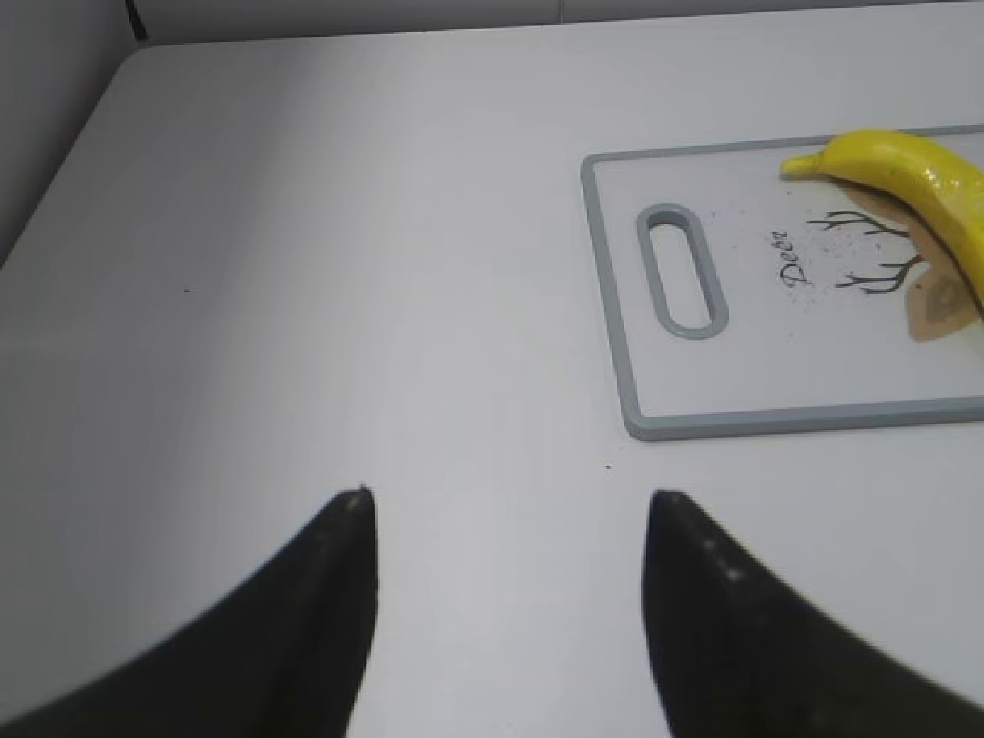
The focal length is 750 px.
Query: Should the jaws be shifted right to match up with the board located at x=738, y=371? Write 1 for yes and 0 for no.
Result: 1
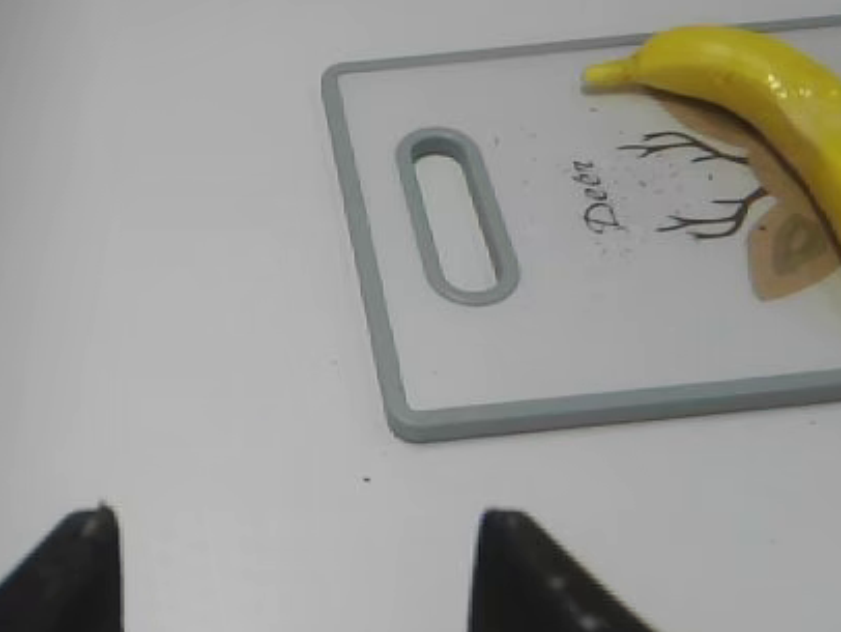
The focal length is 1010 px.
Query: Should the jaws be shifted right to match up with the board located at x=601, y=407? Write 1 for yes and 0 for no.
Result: 1
